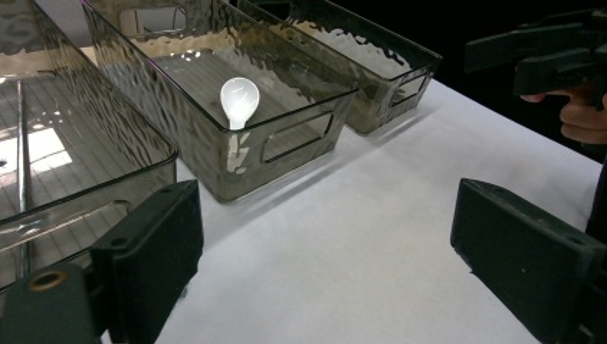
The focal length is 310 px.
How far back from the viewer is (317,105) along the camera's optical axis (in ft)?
0.841

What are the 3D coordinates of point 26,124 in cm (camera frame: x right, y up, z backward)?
(-24.2, 4.2, -26.9)

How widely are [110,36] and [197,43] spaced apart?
0.151m

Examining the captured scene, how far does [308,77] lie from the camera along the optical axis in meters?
0.337

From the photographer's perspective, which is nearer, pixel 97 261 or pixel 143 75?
pixel 97 261

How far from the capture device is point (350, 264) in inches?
9.58

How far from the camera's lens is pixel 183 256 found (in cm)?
8.0

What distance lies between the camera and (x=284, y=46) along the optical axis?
347mm

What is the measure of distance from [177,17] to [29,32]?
154 mm

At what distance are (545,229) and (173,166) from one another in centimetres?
17.3

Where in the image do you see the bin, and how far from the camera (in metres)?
(64, 166), 0.247 metres

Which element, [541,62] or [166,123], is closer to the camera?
[541,62]

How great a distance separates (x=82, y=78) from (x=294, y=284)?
0.242 m

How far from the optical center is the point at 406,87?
14.90 inches

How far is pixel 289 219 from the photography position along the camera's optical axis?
0.860 ft

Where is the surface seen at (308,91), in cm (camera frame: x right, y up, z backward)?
(0.6, 8.9, -34.4)

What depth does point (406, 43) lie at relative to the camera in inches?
17.63
